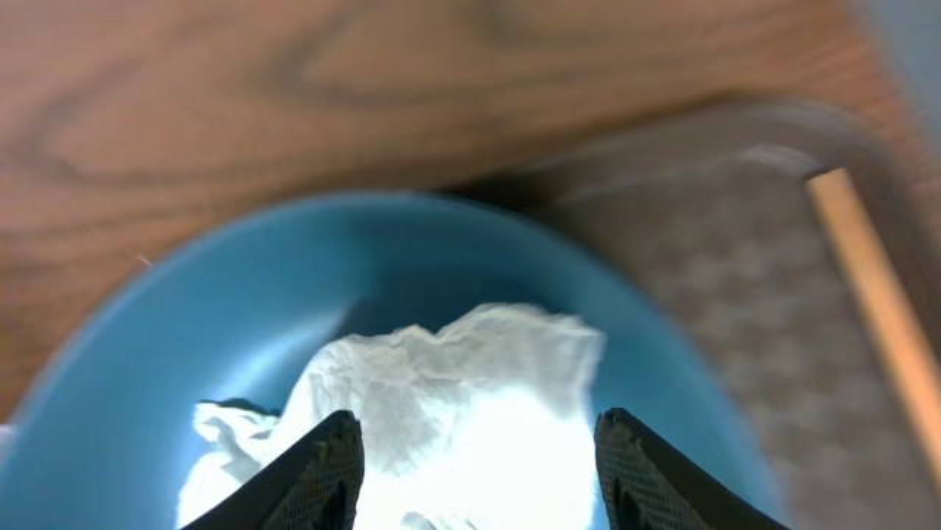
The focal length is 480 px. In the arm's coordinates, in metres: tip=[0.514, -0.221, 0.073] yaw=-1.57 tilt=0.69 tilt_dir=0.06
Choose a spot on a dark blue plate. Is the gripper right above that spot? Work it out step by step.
Dark blue plate: pixel (368, 264)
Going straight down, the gripper lands at: (477, 418)
Gap right in the image ~ -0.036 m
Gap up in the image ~ 0.046 m
Image right, in the arm's axes = (cos(yaw), sin(yaw)) = (cos(-1.57), sin(-1.57)) = (0.001, -1.000)
Image up, in the arm's axes = (-sin(yaw), cos(yaw)) = (1.000, 0.001)
Move = gap right * image right + gap up * image up = -0.036 * (0.001, -1.000) + 0.046 * (1.000, 0.001) = (0.046, 0.036) m
Target = tip + move = (0.514, -0.221) + (0.046, 0.036) = (0.560, -0.185) m
Distance to move = sqrt(0.046**2 + 0.036**2) = 0.058 m
Lined up (within 0.02 m)? 0.058 >= 0.02, so no
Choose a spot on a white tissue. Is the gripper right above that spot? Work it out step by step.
White tissue: pixel (465, 396)
Going straight down, the gripper lands at: (477, 418)
Gap right in the image ~ -0.004 m
Gap up in the image ~ 0.006 m
Image right, in the arm's axes = (cos(yaw), sin(yaw)) = (cos(-1.57), sin(-1.57)) = (0.001, -1.000)
Image up, in the arm's axes = (-sin(yaw), cos(yaw)) = (1.000, 0.001)
Move = gap right * image right + gap up * image up = -0.004 * (0.001, -1.000) + 0.006 * (1.000, 0.001) = (0.006, 0.004) m
Target = tip + move = (0.514, -0.221) + (0.006, 0.004) = (0.520, -0.217) m
Distance to move = sqrt(0.006**2 + 0.004**2) = 0.007 m
Lined up (within 0.02 m)? 0.007 < 0.02, so yes
